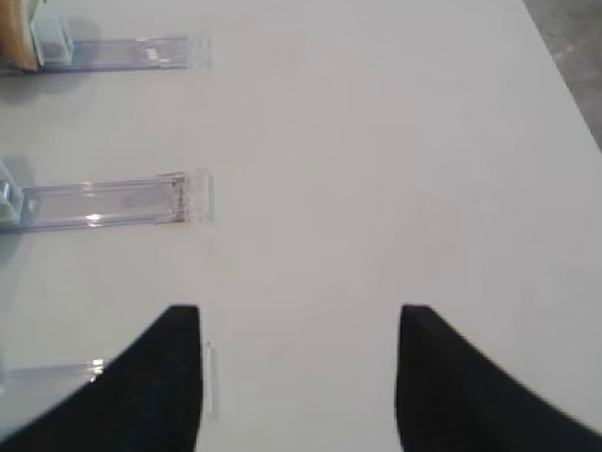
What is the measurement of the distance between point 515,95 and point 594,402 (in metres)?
0.237

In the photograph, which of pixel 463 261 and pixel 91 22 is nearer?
pixel 463 261

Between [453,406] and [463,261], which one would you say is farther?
[463,261]

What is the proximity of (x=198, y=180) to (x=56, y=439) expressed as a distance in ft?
1.147

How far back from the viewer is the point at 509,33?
0.518 meters

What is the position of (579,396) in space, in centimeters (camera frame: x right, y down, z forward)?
(14.8, 9.0, 33.3)

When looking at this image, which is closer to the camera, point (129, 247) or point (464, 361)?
point (464, 361)

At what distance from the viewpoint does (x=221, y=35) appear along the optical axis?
50.9 cm

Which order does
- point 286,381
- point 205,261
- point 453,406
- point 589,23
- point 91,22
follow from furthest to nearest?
point 589,23
point 91,22
point 205,261
point 286,381
point 453,406

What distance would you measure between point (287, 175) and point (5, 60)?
0.245 meters

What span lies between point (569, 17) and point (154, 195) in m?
1.879

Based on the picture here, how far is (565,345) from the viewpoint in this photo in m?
0.350

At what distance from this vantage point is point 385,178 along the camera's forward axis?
421mm

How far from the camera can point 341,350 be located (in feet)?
1.134

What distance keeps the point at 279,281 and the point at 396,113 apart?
167mm

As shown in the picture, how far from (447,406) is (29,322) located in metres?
0.314

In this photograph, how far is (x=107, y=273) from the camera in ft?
1.220

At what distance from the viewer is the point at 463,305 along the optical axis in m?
0.364

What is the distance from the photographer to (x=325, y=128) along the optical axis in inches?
17.64

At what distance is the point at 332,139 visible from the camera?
44.1 centimetres

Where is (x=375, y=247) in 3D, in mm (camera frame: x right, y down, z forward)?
(46, 13, 387)

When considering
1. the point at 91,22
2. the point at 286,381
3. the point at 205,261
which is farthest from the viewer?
the point at 91,22

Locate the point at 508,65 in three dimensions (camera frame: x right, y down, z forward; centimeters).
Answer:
(16.3, -12.6, 49.2)
